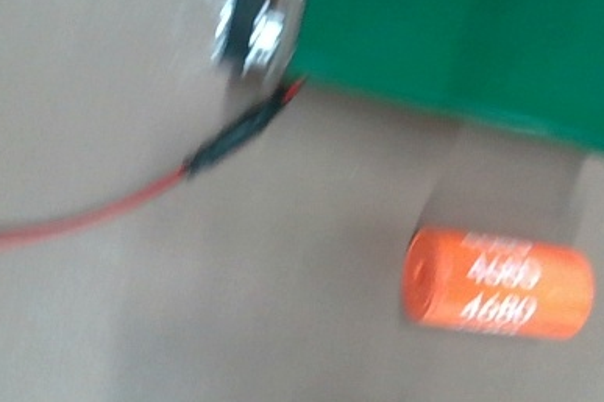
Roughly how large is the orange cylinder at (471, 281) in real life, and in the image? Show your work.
Actual span ≈ 8.9 cm
Edge pixels: (403, 272), (591, 299)
Apparent span = sqrt((591 - 403)^2 + (299 - 272)^2) = 190 px
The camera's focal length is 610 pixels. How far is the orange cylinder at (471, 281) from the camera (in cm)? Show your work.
Distance from the camera = focal length * actual span / apparent span = 610 * 8.9 / 190 = 28.6 cm
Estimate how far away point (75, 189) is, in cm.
29.3
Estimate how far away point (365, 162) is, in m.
0.305
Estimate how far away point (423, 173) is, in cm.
31.0
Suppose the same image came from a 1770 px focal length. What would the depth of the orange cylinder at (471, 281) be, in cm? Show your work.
Distance from the camera = focal length * actual span / apparent span = 1770 * 8.9 / 190 = 82.9 cm
